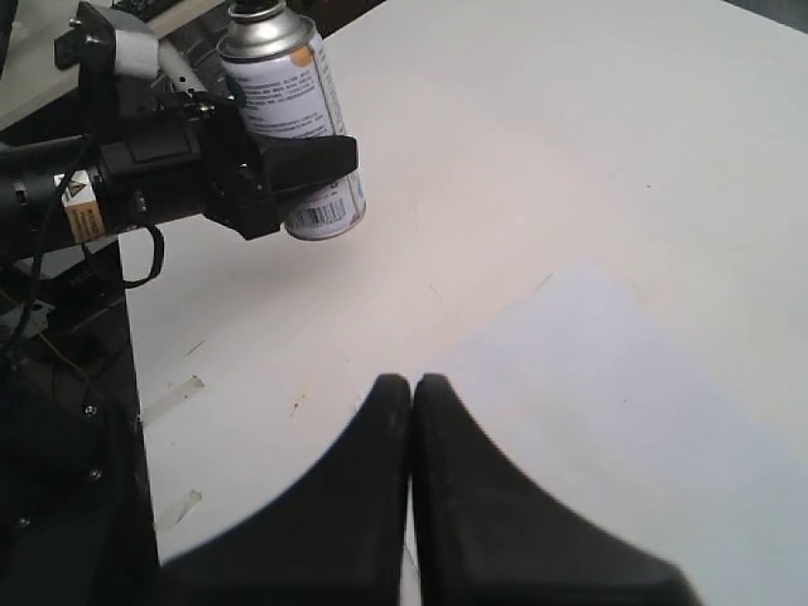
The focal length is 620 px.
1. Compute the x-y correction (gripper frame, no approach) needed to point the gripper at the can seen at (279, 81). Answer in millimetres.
Left by 69 millimetres, then up by 55 millimetres.
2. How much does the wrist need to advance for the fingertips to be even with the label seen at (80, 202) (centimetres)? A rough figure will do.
23 centimetres.
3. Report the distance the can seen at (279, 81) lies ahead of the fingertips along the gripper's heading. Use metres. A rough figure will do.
0.27 metres.
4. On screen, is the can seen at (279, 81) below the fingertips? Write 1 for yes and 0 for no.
0.
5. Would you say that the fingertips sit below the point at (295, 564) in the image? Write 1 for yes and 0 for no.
0.
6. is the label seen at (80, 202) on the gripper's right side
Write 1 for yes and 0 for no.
0
